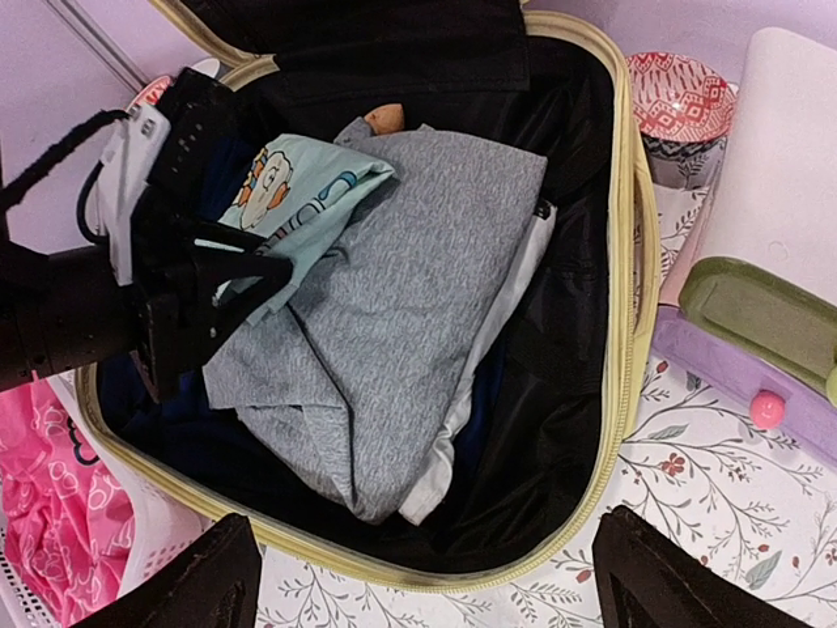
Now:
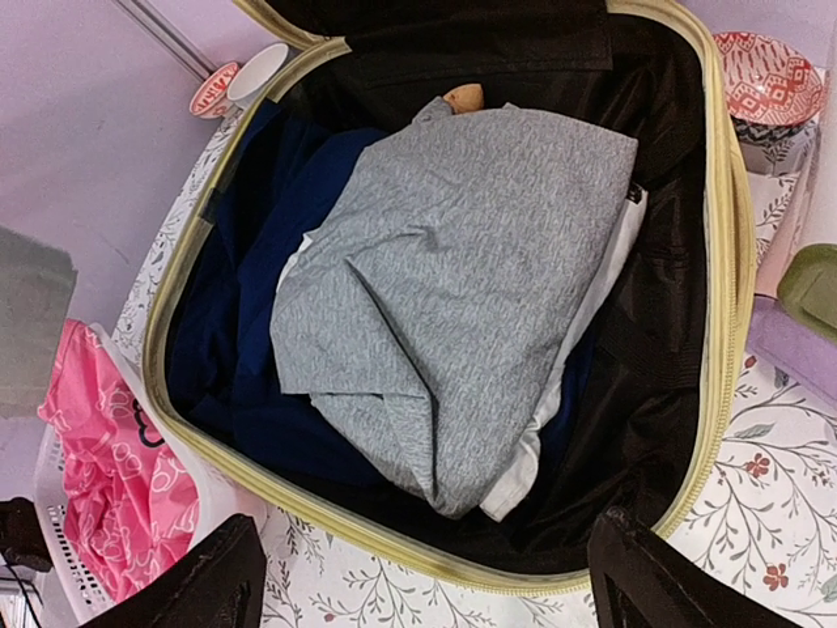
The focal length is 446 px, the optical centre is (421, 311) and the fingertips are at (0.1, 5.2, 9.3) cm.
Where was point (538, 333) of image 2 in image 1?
[443, 346]
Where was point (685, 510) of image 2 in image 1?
[589, 509]
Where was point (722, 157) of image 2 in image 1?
[626, 175]
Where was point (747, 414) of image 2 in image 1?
[660, 416]
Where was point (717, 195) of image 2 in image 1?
[619, 211]
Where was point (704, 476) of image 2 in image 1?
[605, 476]
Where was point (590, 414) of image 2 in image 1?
[503, 421]
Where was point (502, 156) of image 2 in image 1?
[413, 177]
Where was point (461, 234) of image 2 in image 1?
[371, 254]
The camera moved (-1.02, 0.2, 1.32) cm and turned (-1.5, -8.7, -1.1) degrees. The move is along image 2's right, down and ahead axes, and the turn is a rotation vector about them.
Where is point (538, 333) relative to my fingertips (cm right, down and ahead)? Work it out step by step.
In image 1: (443, 346)
Lens distortion: small
With the camera's turn undone = (443, 346) rotated by (1.5, 8.7, 1.1) degrees = (511, 336)
Shift in x = 511 - 538 = -27 px
Pixels from centre = 511 - 421 = 90 px
Depth = (focal length * move right - pixels from centre * move ahead) / shift = (446 * (-1.02) - 90 * 1.32) / (-27) = (-454.92 - 118.8) / (-27) = -573.72 / (-27) = 21.2 cm
Right of the camera = (x - centre x) * depth / focal length = (538 - 421) * 21.2 / 446 = 5.6 cm
Down from the camera = (y - centre y) * depth / focal length = (333 - 311) * 21.2 / 446 = 1.0 cm
From the fingertips = (right, down, depth) - fingertips = (5.6, 1.0, 21.2) - (0.1, 5.2, 9.3) = (5.5, -4.2, 11.9) cm
If I closed now, would that point be between the fingertips? no
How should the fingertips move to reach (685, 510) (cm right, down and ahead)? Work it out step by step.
In image 1: (589, 509)
Lens distortion: too large to triangulate
Depth by eye: about 13.8 cm
Right of the camera: about 10.1 cm
Down from the camera: about 7.6 cm
From the fingertips = (right, down, depth) - fingertips = (10.1, 7.6, 13.8) - (0.1, 5.2, 9.3) = (10.0, 2.4, 4.5) cm
If I closed now, would that point be between the fingertips? no
